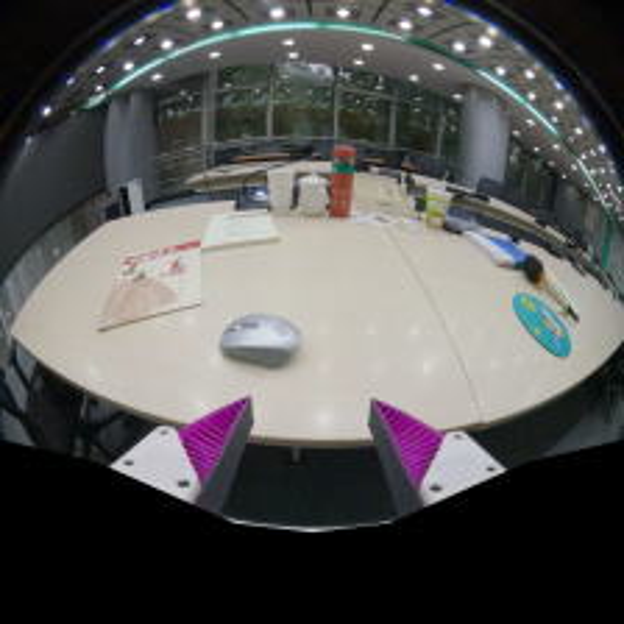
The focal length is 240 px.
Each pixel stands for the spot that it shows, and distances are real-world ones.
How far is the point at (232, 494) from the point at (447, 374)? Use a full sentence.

The estimated distance from the point at (447, 374) to the point at (232, 494) is 93.7 cm.

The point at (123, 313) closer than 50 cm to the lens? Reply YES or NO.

YES

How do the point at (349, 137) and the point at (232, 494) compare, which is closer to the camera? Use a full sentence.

In this photo, of the point at (349, 137) and the point at (232, 494), the one closer to the camera is the point at (232, 494).

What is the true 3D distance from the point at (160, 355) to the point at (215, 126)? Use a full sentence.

The point at (160, 355) and the point at (215, 126) are 561.4 cm apart.

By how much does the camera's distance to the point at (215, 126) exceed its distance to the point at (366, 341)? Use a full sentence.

The difference in camera distance, the point at (215, 126) minus the point at (366, 341), is 342.7 cm.

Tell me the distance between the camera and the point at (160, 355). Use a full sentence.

The z-distance from the camera to the point at (160, 355) is 27.7 cm.

